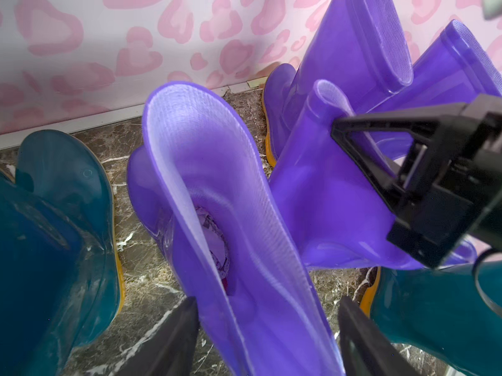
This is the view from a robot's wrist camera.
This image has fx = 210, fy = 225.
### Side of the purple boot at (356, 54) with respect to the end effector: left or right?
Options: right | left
right

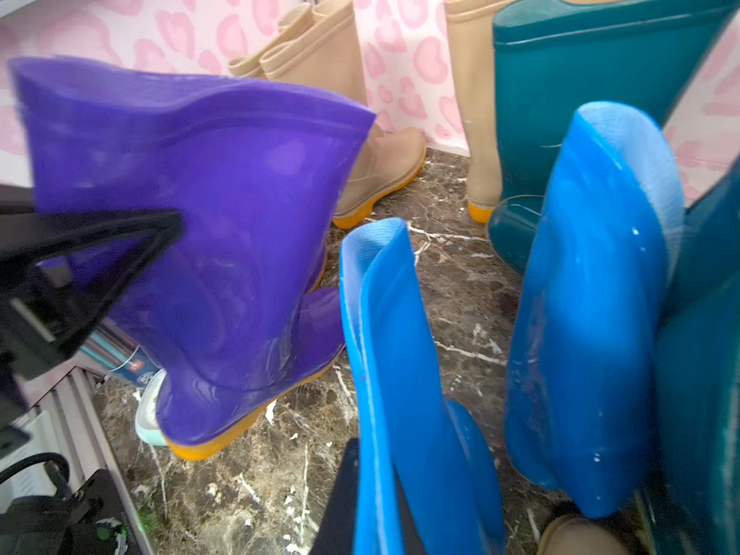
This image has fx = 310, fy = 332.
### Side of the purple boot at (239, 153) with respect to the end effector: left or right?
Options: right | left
left

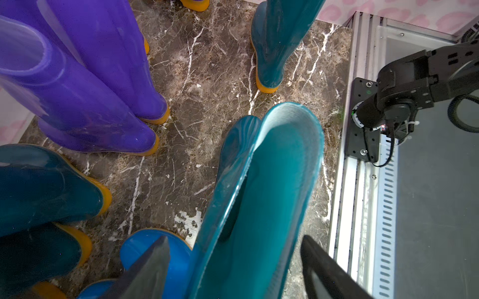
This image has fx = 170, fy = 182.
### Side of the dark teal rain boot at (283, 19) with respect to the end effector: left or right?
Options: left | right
right

